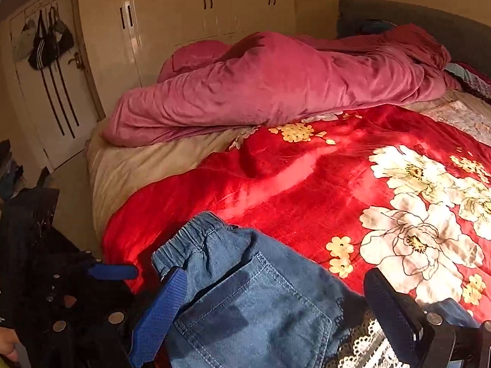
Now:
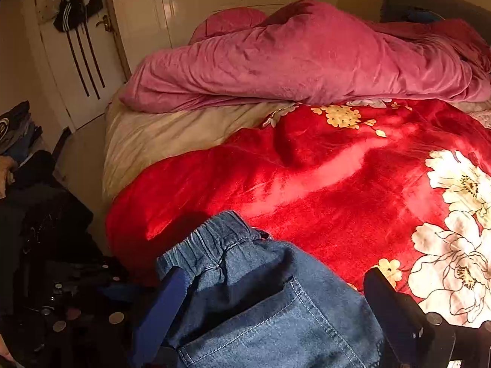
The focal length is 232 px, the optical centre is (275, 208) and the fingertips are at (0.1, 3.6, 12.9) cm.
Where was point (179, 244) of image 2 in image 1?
[170, 239]
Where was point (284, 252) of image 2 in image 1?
[250, 235]
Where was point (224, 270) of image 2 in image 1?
[206, 251]
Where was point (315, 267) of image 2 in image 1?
[277, 246]
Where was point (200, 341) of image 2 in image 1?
[192, 309]
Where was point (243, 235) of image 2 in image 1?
[218, 225]
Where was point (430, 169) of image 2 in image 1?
[373, 163]
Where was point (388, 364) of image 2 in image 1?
[351, 317]
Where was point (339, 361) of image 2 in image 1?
[307, 316]
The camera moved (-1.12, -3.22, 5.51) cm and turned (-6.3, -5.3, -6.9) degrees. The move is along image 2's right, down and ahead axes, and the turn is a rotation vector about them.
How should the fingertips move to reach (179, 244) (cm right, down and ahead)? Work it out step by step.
Match in image 1: (170, 239)
Lens distortion: small
Without the rotation = (170, 239) rotated by (6.3, 5.3, 6.9) degrees = (194, 202)
Shift in y = 202 − 244 = -42 px
Pixels from centre = 202 − 208 = -6 px
Depth = (focal length × move down − pixels from centre × move ahead) / shift = (232 × (-3.22) − (-6) × 5.51) / (-42) = (-747.04 − (-33.06)) / (-42) = -713.98 / (-42) = 17.0 cm
Right of the camera ≈ -7.6 cm
Down from the camera ≈ 2.8 cm
Offset = (right, down, depth) − fingertips = (-7.6, 2.8, 17.0) − (0.1, 3.6, 12.9) = (-7.7, -0.8, 4.1) cm
Between the fingers? no
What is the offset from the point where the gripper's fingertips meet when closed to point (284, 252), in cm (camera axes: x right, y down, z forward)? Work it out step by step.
Match in image 1: (250, 235)
Lens distortion: small
Without the rotation = (250, 235) rotated by (6.3, 5.3, 6.9) degrees = (270, 207)
Shift in y = 207 − 252 = -45 px
Pixels from centre = 207 − 208 = -1 px
Depth = (focal length × move down − pixels from centre × move ahead) / shift = (232 × (-3.22) − (-1) × 5.51) / (-45) = (-747.04 − (-5.51)) / (-45) = -741.53 / (-45) = 16.5 cm
Right of the camera = (x − centre x) × depth / focal length = (284 − 275) × 16.5 / 232 = 0.6 cm
Down from the camera = (y − centre y) × depth / focal length = (252 − 208) × 16.5 / 232 = 3.1 cm
Offset = (right, down, depth) − fingertips = (0.6, 3.1, 16.5) − (0.1, 3.6, 12.9) = (0.5, -0.5, 3.6) cm
Between the fingers? no
